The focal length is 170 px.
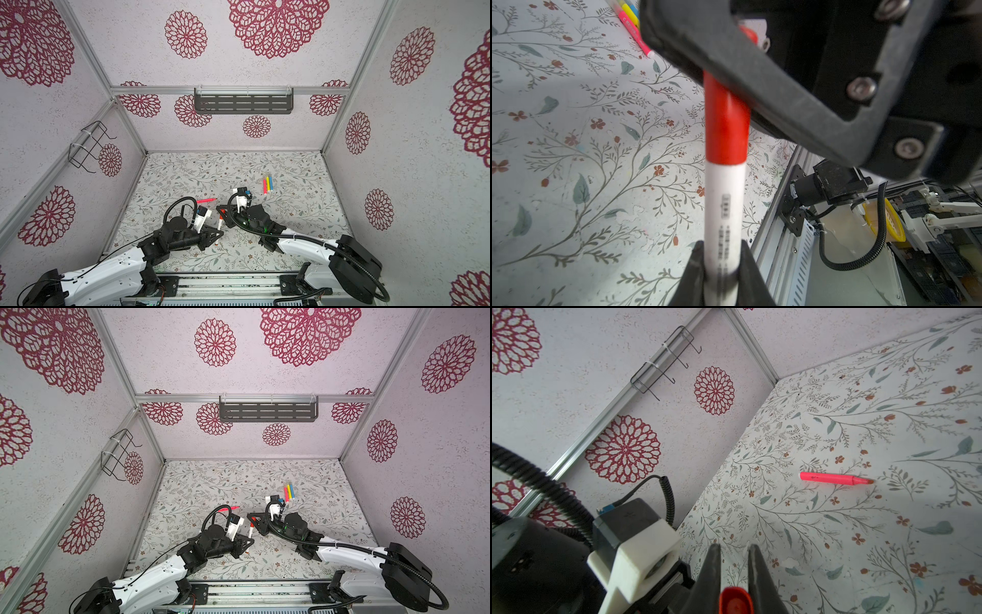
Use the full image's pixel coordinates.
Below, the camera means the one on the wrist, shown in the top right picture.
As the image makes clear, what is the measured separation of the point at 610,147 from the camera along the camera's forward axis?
8.80 inches

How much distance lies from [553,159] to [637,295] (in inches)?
6.32

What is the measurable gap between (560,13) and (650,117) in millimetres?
201

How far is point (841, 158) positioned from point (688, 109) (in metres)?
0.312

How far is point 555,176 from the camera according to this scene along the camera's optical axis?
0.586 feet

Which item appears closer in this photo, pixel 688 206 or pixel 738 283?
pixel 738 283

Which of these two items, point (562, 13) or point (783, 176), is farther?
point (783, 176)

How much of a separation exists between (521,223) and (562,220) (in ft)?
0.088

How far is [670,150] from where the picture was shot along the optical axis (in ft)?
0.902

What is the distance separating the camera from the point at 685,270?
0.209ft

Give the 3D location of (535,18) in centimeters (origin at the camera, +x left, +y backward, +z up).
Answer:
(26.0, -23.8, 17.4)

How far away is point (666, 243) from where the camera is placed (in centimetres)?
21.4

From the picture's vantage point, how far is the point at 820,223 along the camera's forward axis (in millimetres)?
441

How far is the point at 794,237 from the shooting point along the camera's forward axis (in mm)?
359

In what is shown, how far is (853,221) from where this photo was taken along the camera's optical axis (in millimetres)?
583

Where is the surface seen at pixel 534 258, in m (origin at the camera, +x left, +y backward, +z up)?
(0.161, -0.147, -0.087)

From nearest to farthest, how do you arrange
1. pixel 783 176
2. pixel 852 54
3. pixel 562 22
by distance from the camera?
pixel 852 54, pixel 562 22, pixel 783 176
